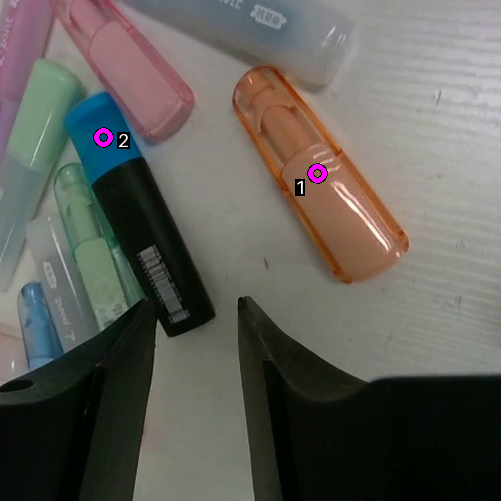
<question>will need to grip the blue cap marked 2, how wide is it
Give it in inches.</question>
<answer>0.9 inches</answer>
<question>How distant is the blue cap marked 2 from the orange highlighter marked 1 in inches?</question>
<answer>3.4 inches</answer>
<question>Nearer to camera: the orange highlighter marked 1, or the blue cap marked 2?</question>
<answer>the orange highlighter</answer>
